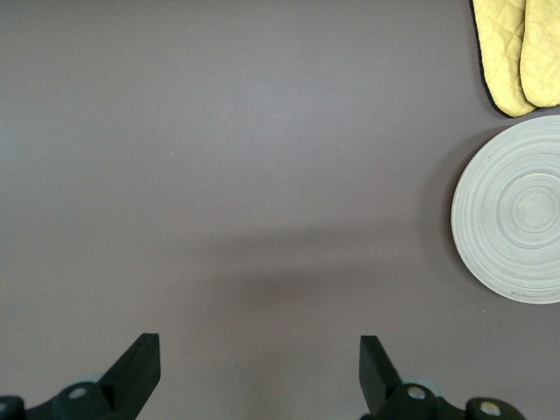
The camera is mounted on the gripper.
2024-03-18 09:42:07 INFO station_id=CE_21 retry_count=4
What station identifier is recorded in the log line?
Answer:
The recorded station identifier is CE_21.
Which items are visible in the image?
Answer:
Round off-white disc, quilted yellow fabric item, two black gripper fingers.
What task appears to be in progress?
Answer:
No specific task is evident, as the gripper is open and holding nothing.
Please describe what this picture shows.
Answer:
The picture shows a plain grey surface with a round, off-white ridged disc and part of a quilted yellow item at the right, while two dark gripper fingers extend in from the bottom edge.
What's the range from the camera to the plate at (512, 210)? (Unit: centimetres) Answer in a sentence.
Answer:
The depth is 54.7 centimetres.
